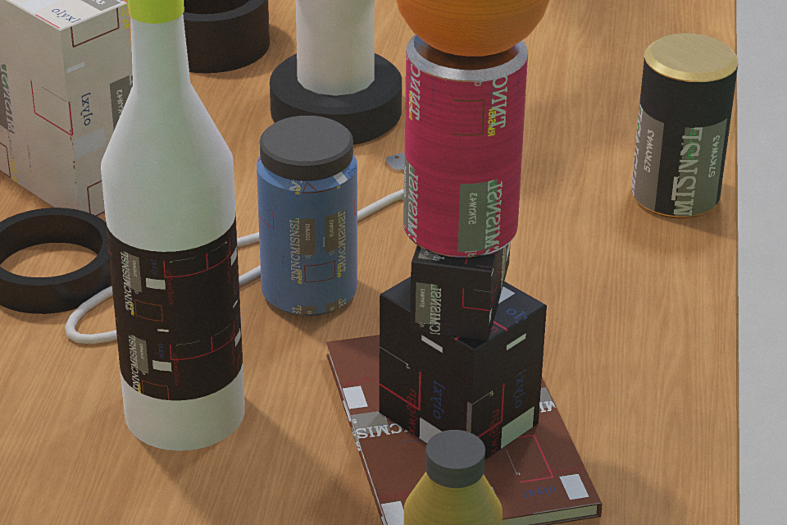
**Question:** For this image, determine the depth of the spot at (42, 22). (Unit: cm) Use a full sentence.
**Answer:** The spot at (42, 22) has a depth from the camera of 127 cm.

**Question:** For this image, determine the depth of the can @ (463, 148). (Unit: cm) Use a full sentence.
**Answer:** The can @ (463, 148) has a depth from the camera of 101 cm.

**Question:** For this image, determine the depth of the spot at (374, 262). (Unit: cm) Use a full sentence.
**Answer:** The spot at (374, 262) has a depth from the camera of 132 cm.

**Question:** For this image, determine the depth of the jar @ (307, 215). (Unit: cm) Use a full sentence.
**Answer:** The jar @ (307, 215) has a depth from the camera of 121 cm.

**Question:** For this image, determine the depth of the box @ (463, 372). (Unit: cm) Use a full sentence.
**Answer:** The box @ (463, 372) has a depth from the camera of 108 cm.

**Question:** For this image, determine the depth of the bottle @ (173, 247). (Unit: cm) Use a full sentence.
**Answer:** The bottle @ (173, 247) has a depth from the camera of 106 cm.

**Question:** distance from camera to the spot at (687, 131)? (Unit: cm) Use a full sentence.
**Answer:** By my estimate, the spot at (687, 131) is 132 cm from the camera.

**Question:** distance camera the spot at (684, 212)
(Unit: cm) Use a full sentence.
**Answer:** The photo places the spot at (684, 212) at a depth of 136 cm.

